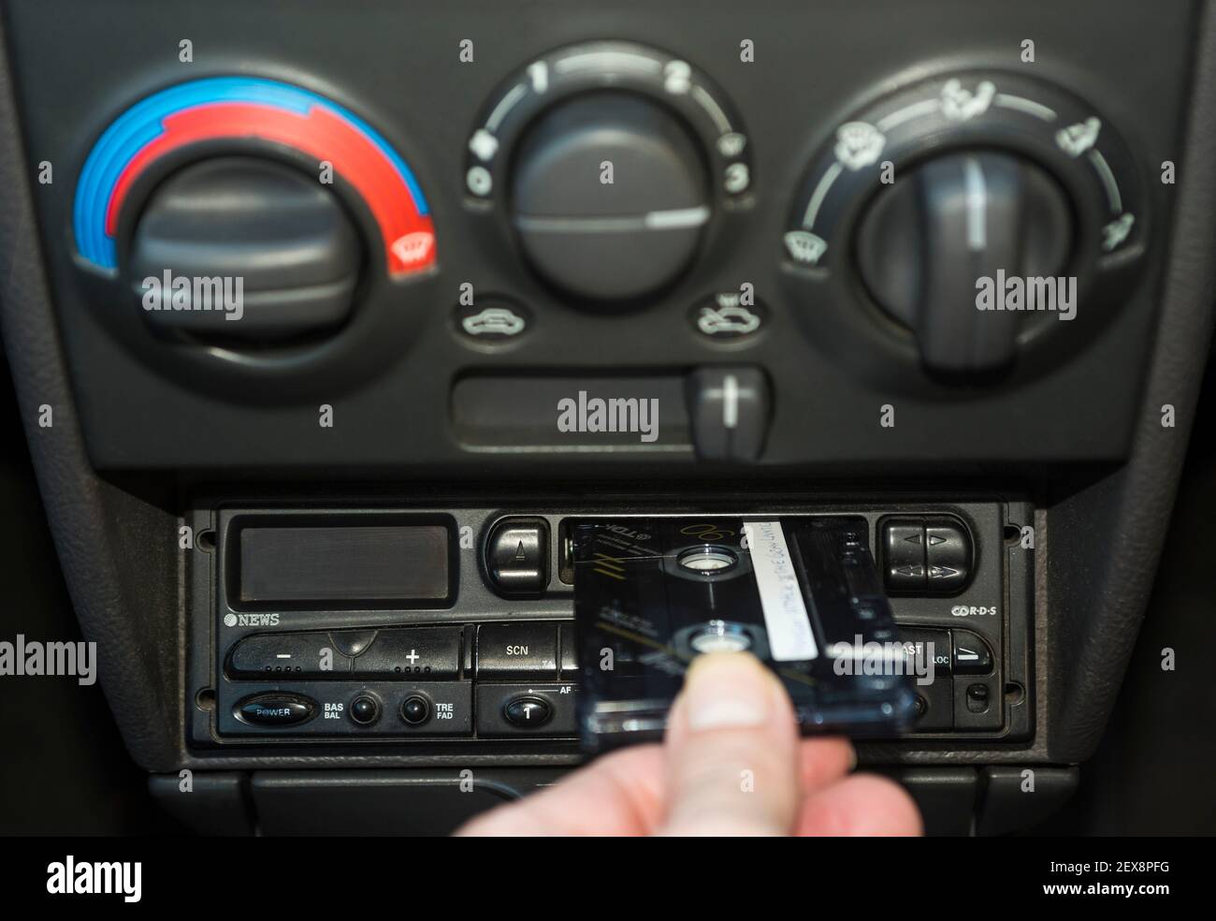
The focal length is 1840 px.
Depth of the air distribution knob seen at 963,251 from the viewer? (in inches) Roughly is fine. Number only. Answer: 14
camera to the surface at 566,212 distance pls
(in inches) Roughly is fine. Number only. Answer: 14
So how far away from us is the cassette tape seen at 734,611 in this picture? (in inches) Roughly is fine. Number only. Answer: 15
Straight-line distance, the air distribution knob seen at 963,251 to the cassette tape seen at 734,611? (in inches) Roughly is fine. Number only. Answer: 3
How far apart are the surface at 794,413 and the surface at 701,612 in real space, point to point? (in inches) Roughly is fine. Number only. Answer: 2
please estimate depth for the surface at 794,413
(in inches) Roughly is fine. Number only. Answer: 15
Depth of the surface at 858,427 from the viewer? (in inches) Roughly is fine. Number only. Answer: 15
